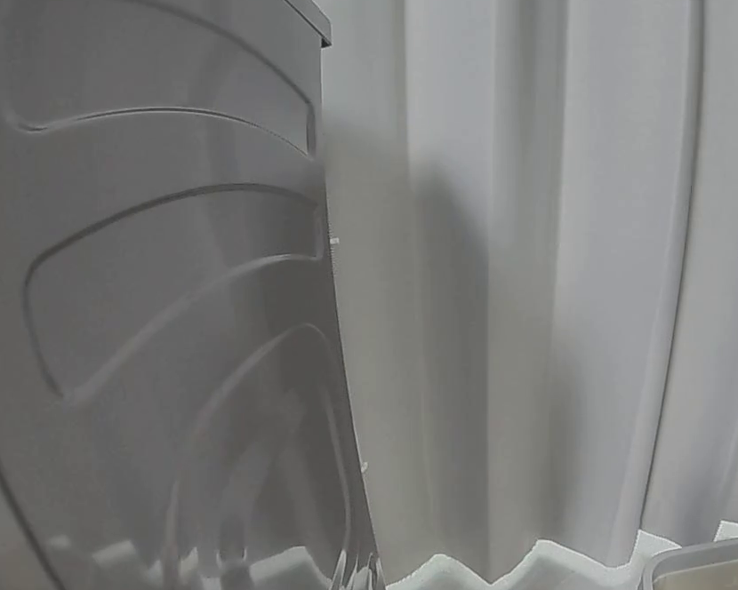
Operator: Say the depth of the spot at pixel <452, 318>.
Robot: about 623 millimetres
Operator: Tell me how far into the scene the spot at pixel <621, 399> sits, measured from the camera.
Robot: about 599 millimetres
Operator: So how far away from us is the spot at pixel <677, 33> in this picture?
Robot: about 459 millimetres
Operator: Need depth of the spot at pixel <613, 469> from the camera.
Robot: about 626 millimetres
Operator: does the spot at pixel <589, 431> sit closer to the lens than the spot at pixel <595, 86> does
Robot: no
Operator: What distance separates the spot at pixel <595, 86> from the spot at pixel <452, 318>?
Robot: about 371 millimetres
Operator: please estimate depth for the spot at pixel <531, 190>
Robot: about 577 millimetres
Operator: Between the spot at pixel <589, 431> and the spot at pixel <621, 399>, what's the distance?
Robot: about 85 millimetres
